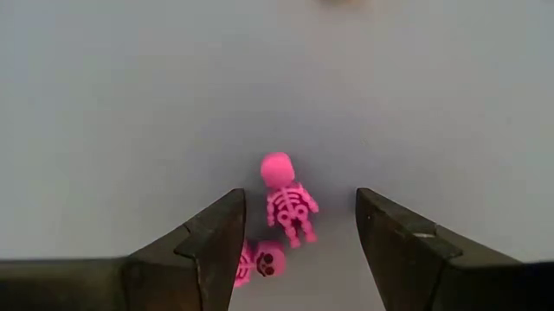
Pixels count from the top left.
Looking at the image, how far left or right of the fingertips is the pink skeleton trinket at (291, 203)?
left 5 millimeters

